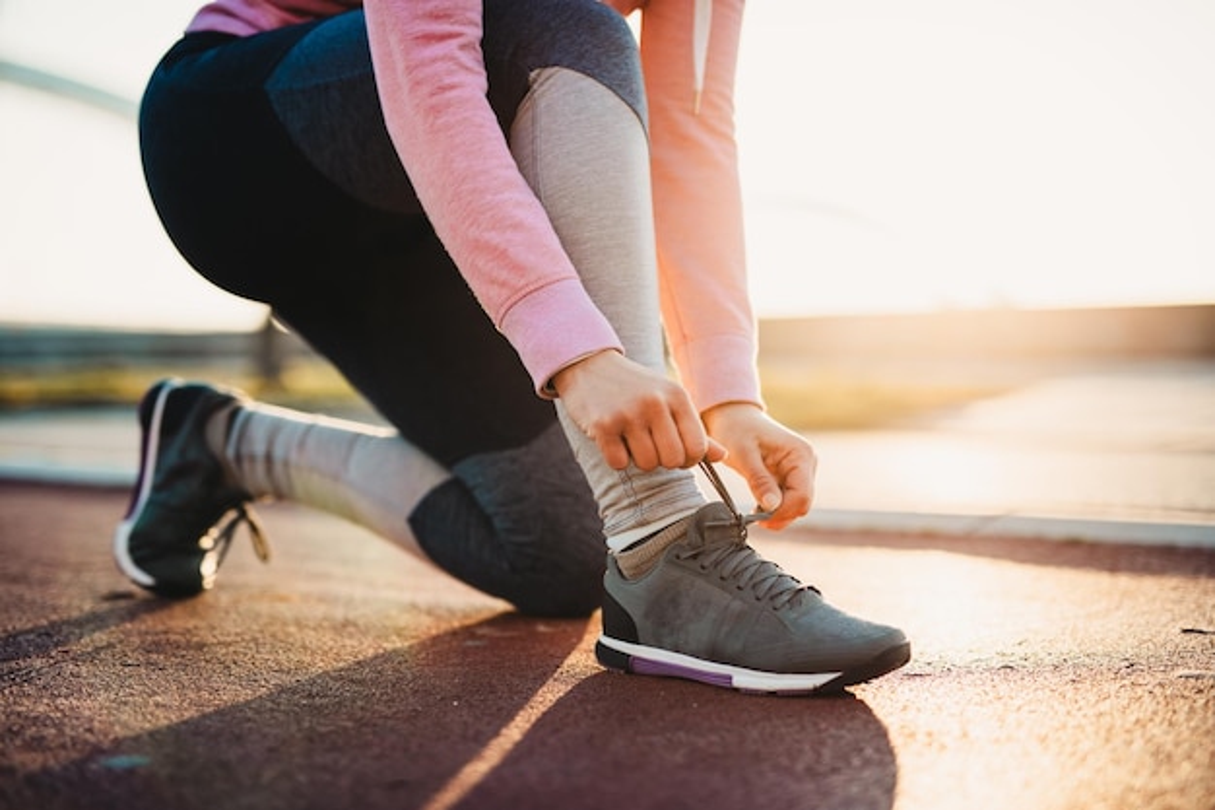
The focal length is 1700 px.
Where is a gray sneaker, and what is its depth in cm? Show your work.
Location: (736, 620)
Edges: (604, 585), (907, 659)
Span in pixels = sqrt((907 - 604)**2 + (659 - 585)**2) = 312 px
Real span ~ 24.4 cm
Distance = focal length * real span / span in pixels = 1700 * 24.4 / 312 = 132.9 cm
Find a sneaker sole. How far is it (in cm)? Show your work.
Location: (742, 675)
Edges: (598, 659), (905, 663)
Span in pixels = sqrt((905 - 598)**2 + (663 - 659)**2) = 307 px
Real span ~ 23.9 cm
Distance = focal length * real span / span in pixels = 1700 * 23.9 / 307 = 132.3 cm
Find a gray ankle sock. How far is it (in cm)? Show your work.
Location: (651, 550)
Edges: (622, 572), (689, 519)
Span in pixels = sqrt((689 - 622)**2 + (572 - 519)**2) = 85 px
Real span ~ 6.8 cm
Distance = focal length * real span / span in pixels = 1700 * 6.8 / 85 = 136.0 cm
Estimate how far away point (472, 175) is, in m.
1.262
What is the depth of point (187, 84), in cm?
151.8
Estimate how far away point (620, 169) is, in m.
1.348
